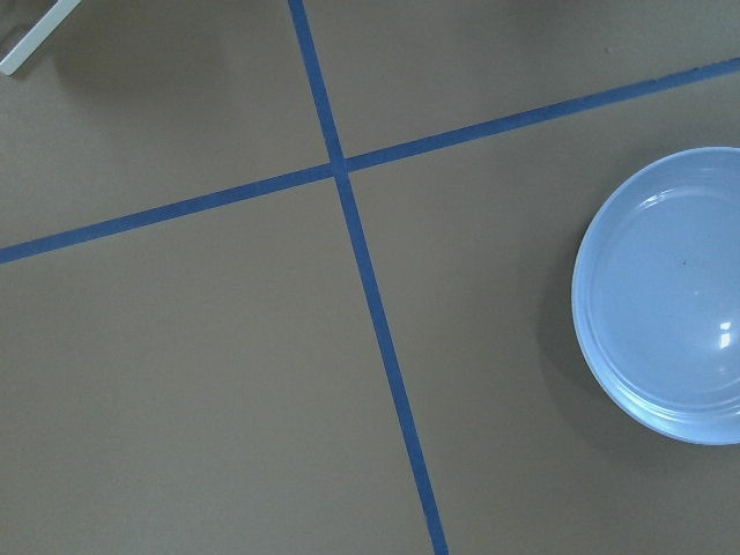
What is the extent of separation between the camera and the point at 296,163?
1.217 feet

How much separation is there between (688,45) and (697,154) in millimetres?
86

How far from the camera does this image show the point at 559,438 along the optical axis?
0.380 meters

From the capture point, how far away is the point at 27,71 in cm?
36.4

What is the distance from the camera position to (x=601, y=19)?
1.233 feet

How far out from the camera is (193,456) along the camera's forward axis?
1.221 feet

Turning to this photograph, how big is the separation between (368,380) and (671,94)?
29.4 cm

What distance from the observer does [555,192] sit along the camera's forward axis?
37.8cm

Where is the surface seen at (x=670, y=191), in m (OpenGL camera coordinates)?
(0.207, 0.062, -0.371)

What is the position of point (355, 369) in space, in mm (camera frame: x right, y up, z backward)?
(-10, -62, -374)

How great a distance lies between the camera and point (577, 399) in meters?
0.381

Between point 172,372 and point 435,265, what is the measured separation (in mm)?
196

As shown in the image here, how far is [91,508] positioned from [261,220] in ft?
0.759

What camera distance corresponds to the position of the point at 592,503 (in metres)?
0.381

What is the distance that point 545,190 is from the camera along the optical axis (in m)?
0.378

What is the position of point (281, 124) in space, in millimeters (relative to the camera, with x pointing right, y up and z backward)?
(-61, 108, -370)

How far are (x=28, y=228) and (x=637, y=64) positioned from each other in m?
0.438

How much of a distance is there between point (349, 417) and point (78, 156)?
0.259 m
